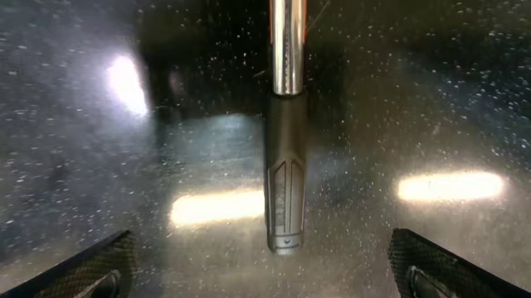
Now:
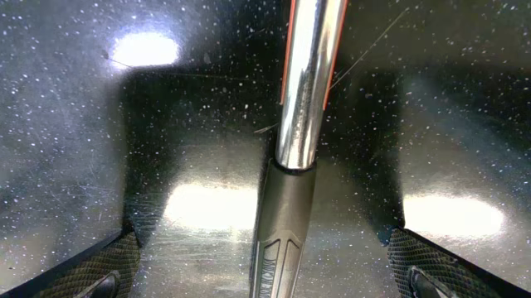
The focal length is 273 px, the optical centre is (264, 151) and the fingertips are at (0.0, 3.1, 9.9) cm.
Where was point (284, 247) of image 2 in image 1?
[290, 169]
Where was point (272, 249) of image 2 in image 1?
[280, 172]
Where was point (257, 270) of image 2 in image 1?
[270, 197]
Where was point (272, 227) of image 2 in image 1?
[277, 152]
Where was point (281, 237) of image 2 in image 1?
[286, 158]
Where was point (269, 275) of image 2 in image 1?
[280, 199]
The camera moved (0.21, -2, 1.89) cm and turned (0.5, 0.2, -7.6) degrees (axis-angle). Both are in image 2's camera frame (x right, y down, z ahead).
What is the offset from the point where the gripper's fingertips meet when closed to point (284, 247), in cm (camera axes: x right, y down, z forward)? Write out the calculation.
Same point in image 1: (290, 169)
Lens distortion: small
Without the rotation = (290, 169) rotated by (-0.5, -0.2, 7.6) degrees = (286, 175)
Shift in y = 175 - 247 = -72 px
Pixels from centre = 175 - 151 = 24 px
Depth = (focal length · move down - pixels from centre · move ahead) / shift = (273 · (-2) - 24 · 1.89) / (-72) = (-546 - 45.36) / (-72) = -591.36 / (-72) = 8.2 cm
Right of the camera = (x - centre x) · depth / focal length = (284 - 264) · 8.2 / 273 = 0.6 cm
Down from the camera = (y - centre y) · depth / focal length = (247 - 151) · 8.2 / 273 = 2.9 cm
Offset = (right, down, depth) - fingertips = (0.6, 2.9, 8.2) - (0.0, 3.1, 9.9) = (0.6, -0.2, -1.7) cm
Between the fingers? yes
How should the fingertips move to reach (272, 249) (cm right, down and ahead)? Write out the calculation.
Same point in image 1: (280, 172)
Lens distortion: small
Without the rotation = (280, 172) rotated by (-0.5, -0.2, 7.6) degrees = (276, 176)
Shift in y = 176 - 249 = -73 px
Pixels from centre = 176 - 151 = 25 px
Depth = (focal length · move down - pixels from centre · move ahead) / shift = (273 · (-2) - 25 · 1.89) / (-73) = (-546 - 47.25) / (-73) = -593.25 / (-73) = 8.1 cm
Right of the camera = (x - centre x) · depth / focal length = (272 - 264) · 8.1 / 273 = 0.2 cm
Down from the camera = (y - centre y) · depth / focal length = (249 - 151) · 8.1 / 273 = 2.9 cm
Offset = (right, down, depth) - fingertips = (0.2, 2.9, 8.1) - (0.0, 3.1, 9.9) = (0.2, -0.2, -1.8) cm
Between the fingers? yes
